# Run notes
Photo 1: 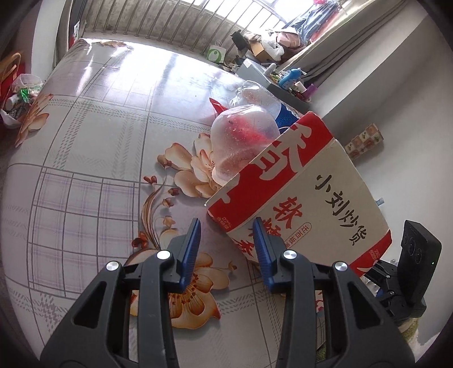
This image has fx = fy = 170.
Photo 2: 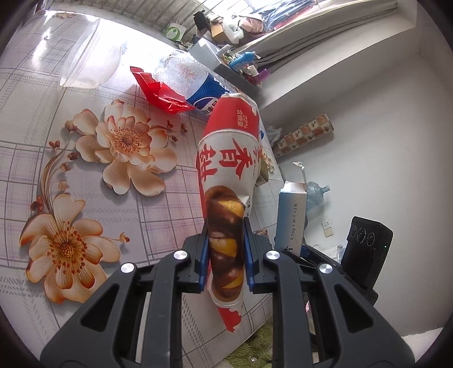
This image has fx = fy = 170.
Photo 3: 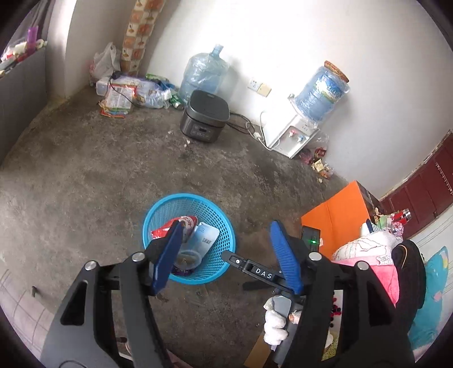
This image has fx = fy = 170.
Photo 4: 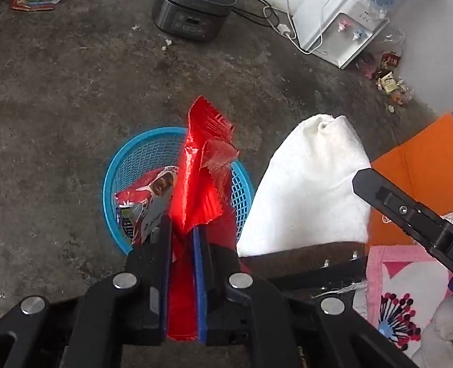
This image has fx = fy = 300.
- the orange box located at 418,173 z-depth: 76.4 cm
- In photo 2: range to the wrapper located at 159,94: 19.4 cm
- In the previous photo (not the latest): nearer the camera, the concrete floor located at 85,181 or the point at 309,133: the concrete floor located at 85,181
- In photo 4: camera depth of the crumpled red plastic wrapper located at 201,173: 11.7 cm
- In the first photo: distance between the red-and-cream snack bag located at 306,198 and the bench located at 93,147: 19.0 cm
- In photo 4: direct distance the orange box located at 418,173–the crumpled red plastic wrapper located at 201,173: 88.1 cm
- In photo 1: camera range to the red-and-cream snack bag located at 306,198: 12.3 cm
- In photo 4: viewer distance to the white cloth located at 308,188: 19.7 cm
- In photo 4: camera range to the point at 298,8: 121.8 cm
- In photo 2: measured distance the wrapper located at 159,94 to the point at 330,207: 185.4 cm
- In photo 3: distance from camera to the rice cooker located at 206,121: 82.5 cm
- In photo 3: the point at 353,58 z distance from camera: 83.2 cm
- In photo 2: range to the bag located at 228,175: 10.2 cm
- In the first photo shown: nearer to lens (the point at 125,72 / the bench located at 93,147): the bench located at 93,147
